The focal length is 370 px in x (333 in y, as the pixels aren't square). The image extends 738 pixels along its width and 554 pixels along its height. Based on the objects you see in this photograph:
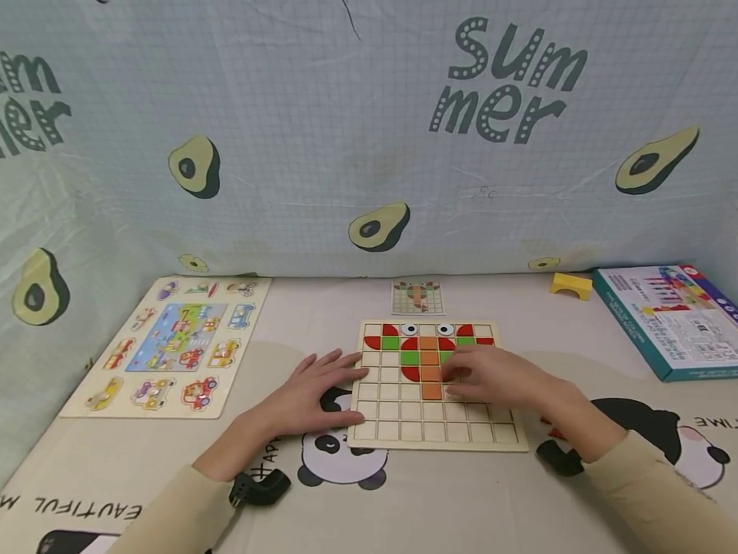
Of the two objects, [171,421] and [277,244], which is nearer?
[171,421]

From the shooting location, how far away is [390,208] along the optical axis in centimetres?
53.3

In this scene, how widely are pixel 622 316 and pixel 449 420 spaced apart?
13.39 inches

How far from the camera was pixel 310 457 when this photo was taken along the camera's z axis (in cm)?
44.7

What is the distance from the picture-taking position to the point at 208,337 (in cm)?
59.1

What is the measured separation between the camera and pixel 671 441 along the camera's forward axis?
1.425 ft

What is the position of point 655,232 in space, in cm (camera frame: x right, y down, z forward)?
(45.2, -7.8, 56.8)

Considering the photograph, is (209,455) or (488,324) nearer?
(209,455)

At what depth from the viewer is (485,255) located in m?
0.60

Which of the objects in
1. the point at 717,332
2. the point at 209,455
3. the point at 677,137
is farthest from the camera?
the point at 717,332

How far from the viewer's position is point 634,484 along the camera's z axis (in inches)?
12.91

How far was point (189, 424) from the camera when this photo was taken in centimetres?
48.5

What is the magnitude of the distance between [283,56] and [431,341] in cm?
45.3

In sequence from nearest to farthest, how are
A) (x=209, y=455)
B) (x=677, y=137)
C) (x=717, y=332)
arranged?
(x=209, y=455) < (x=677, y=137) < (x=717, y=332)

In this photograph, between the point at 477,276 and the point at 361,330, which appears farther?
the point at 477,276

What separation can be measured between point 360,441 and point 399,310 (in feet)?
0.79

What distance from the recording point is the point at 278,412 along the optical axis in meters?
0.44

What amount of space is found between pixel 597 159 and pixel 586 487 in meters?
0.44

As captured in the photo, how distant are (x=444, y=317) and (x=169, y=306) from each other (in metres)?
0.47

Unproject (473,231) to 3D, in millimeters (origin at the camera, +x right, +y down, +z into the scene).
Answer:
(160, -77, 558)

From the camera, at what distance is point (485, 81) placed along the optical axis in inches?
16.30

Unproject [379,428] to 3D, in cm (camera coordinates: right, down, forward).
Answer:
(1.4, 21.4, 46.9)

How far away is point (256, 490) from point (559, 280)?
560 millimetres
